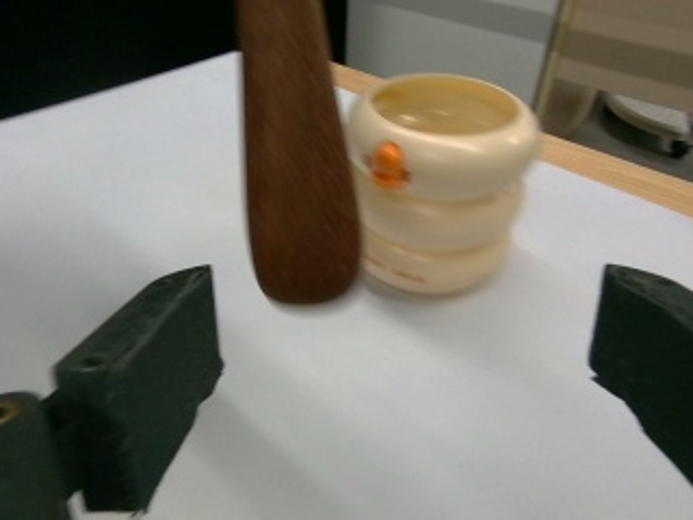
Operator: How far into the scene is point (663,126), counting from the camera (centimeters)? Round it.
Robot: 162 centimeters
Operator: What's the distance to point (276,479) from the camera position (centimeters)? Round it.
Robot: 20 centimeters
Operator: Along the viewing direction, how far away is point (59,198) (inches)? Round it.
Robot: 14 inches
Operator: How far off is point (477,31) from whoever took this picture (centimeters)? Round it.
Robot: 141 centimeters
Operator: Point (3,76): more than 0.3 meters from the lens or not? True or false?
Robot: True
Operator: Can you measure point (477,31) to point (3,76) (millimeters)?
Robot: 1218 millimeters
